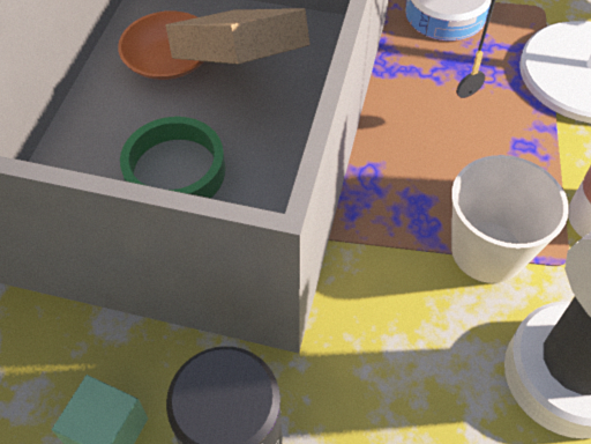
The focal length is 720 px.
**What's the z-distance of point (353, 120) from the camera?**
roughly 629mm

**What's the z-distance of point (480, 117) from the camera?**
roughly 692mm

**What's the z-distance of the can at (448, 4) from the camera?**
roughly 730mm

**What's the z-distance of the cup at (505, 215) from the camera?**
roughly 609mm

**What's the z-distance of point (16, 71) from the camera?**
roughly 608mm

